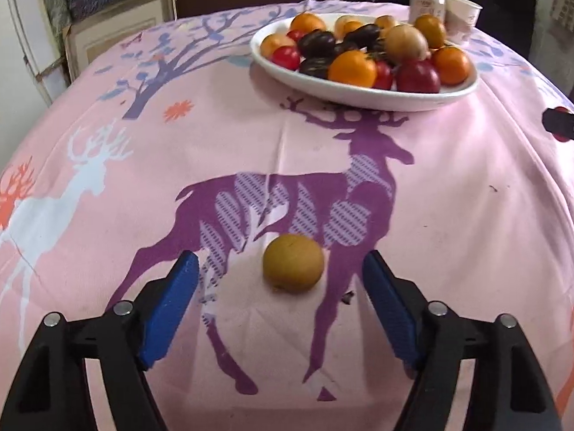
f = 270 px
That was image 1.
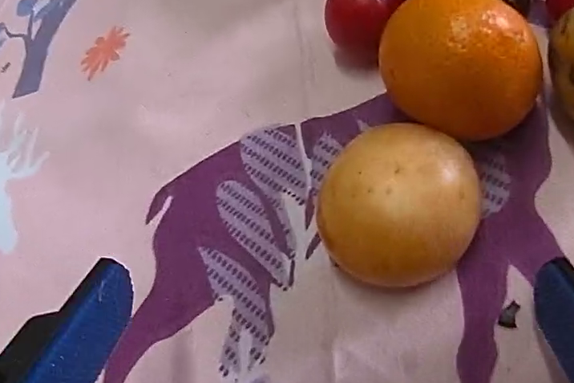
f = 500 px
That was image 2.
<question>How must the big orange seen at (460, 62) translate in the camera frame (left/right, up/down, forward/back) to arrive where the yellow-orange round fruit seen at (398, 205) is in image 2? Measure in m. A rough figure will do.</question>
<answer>left: 0.02 m; down: 0.03 m; back: 0.01 m</answer>
